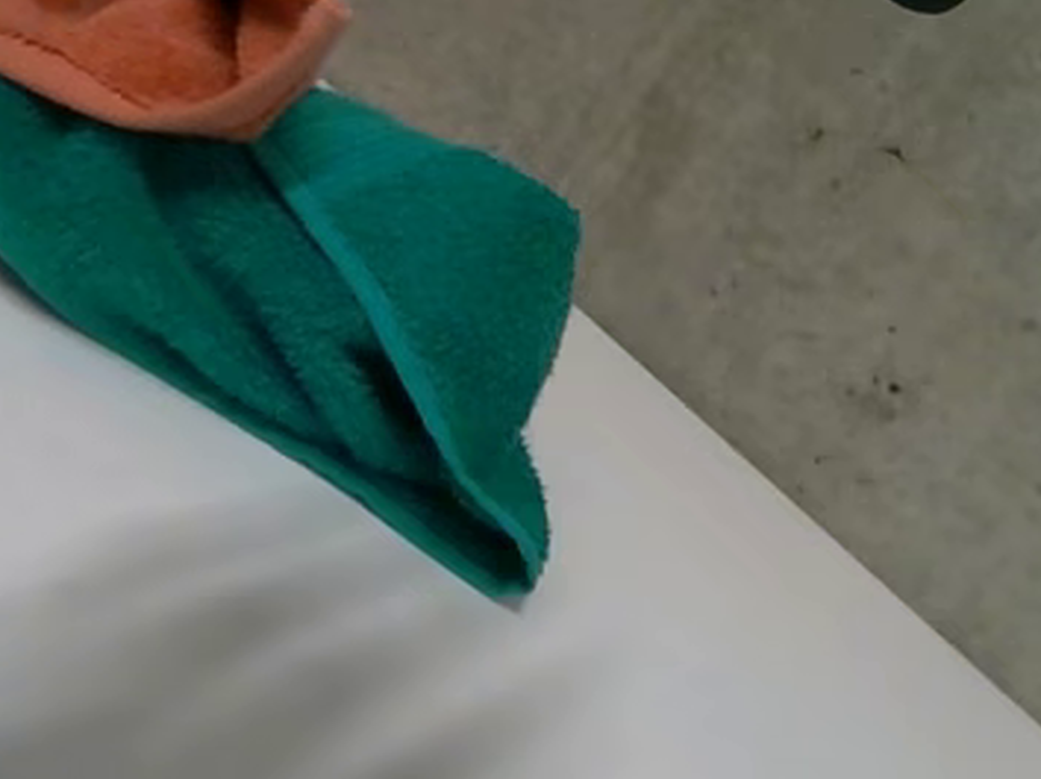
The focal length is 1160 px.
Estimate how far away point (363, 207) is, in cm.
32.0
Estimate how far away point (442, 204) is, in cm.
32.4
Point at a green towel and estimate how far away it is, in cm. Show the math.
Pixel: (348, 280)
Edge pixels: (177, 385), (360, 105)
Size in pixels = sqrt((360 - 177)**2 + (385 - 105)**2) = 334 px
True size ~ 9.8 cm
Depth = focal length * true size / size in pixels = 1160 * 9.8 / 334 = 34.0 cm
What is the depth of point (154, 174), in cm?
31.5
